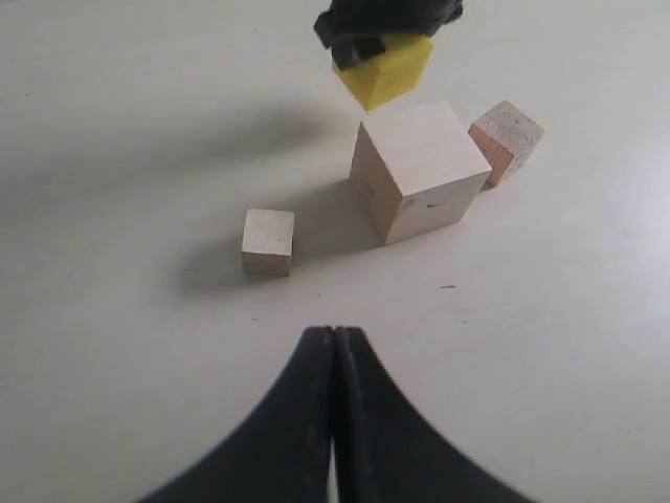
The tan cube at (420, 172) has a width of 101 millimeters.
